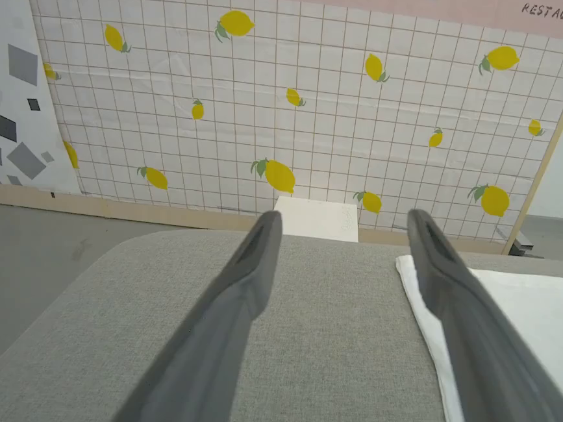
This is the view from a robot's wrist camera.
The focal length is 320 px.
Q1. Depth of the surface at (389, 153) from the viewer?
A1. 0.792 meters

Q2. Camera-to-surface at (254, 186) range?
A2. 0.910 meters

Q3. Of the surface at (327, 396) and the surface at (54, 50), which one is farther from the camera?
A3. The surface at (54, 50)

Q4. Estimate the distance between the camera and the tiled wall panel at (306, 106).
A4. 0.770 meters

